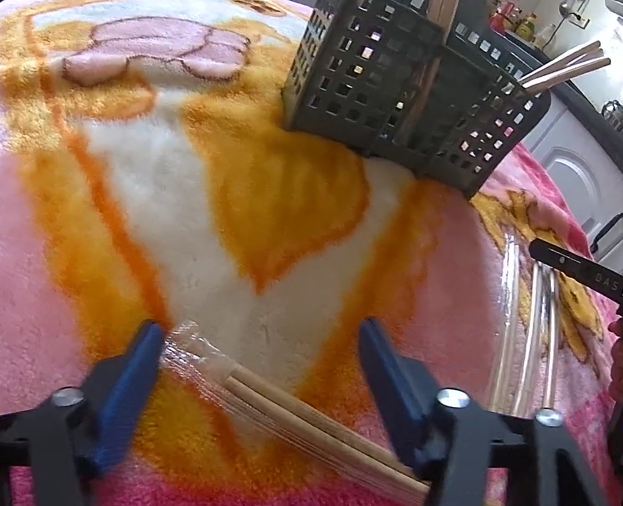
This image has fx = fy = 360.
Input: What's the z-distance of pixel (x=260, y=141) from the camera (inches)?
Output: 8.0
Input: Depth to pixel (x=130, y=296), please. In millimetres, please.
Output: 115
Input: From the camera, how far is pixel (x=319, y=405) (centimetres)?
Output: 12.3
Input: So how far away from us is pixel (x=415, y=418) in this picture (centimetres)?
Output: 7.6
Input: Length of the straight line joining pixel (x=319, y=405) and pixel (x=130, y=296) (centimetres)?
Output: 7.9
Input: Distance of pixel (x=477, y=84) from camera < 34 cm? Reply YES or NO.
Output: YES
